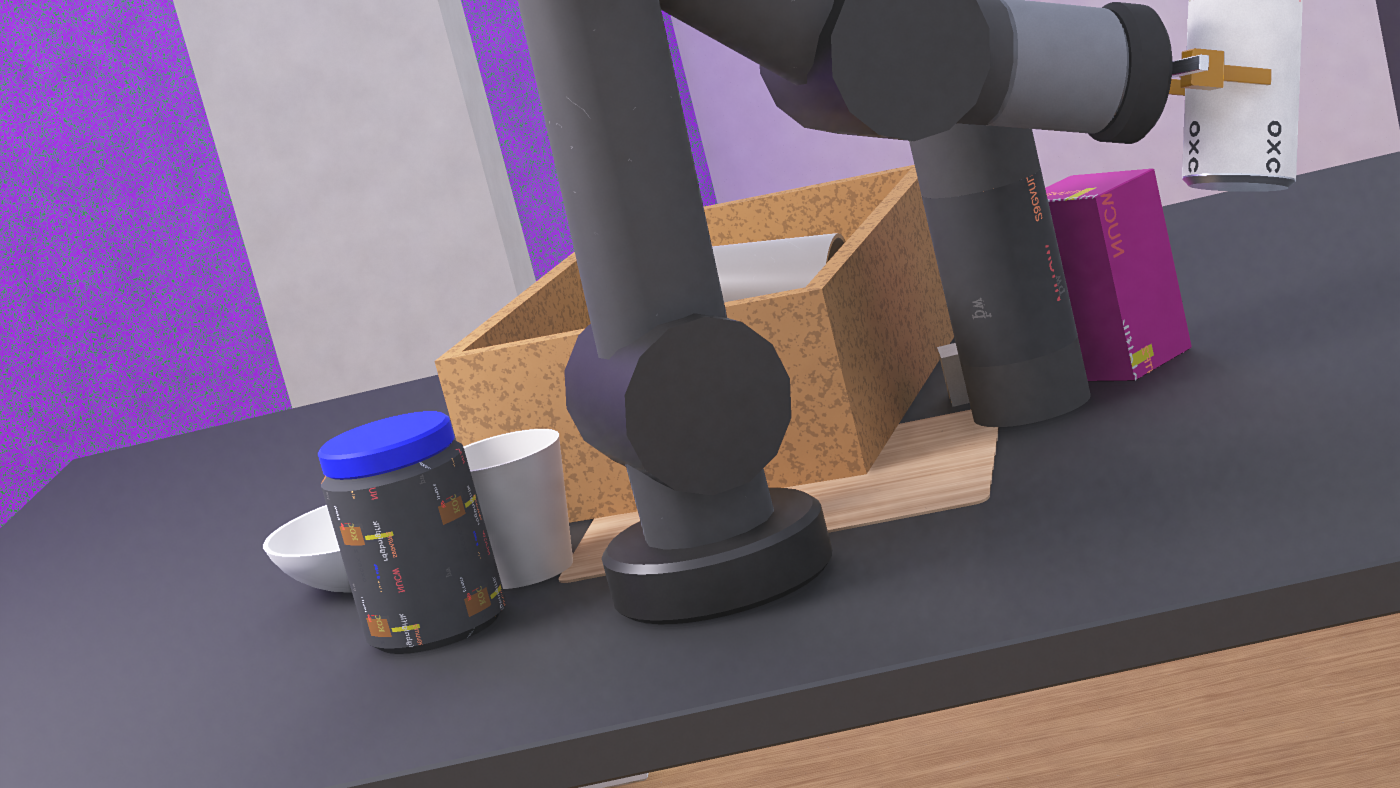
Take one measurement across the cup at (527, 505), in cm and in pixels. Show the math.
Real size ≈ 5.1 cm
Endpoints: (484, 518), (565, 495)
Apparent size = √((565 − 484)² + (518 − 495)²) = 84 px
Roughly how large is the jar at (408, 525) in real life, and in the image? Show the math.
Real size ≈ 13.6 cm
Endpoints: (379, 420), (443, 645)
Apparent size = √((443 − 379)² + (645 − 420)²) = 234 px
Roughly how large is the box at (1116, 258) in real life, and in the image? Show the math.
Real size ≈ 13.4 cm
Endpoints: (1098, 173), (1141, 376)
Apparent size = √((1141 − 1098)² + (376 − 173)²) = 208 px
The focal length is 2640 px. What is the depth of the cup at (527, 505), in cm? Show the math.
Depth = focal length × real size ÷ apparent size = 2640 × 5.1 ÷ 84 = 160.3 cm
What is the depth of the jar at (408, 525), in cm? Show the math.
Depth = focal length × real size ÷ apparent size = 2640 × 13.6 ÷ 234 = 153.4 cm
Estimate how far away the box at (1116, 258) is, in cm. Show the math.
Depth = focal length × real size ÷ apparent size = 2640 × 13.4 ÷ 208 = 170.1 cm
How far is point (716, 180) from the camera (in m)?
5.246
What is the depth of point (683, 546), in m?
1.443
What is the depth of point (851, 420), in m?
1.618
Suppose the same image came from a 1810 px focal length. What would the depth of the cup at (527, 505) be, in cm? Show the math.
Depth = focal length × real size ÷ apparent size = 1810 × 5.1 ÷ 84 = 109.9 cm
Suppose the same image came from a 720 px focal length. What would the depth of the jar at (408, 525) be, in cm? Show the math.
Depth = focal length × real size ÷ apparent size = 720 × 13.6 ÷ 234 = 41.8 cm
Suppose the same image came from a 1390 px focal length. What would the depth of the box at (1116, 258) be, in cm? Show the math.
Depth = focal length × real size ÷ apparent size = 1390 × 13.4 ÷ 208 = 89.5 cm
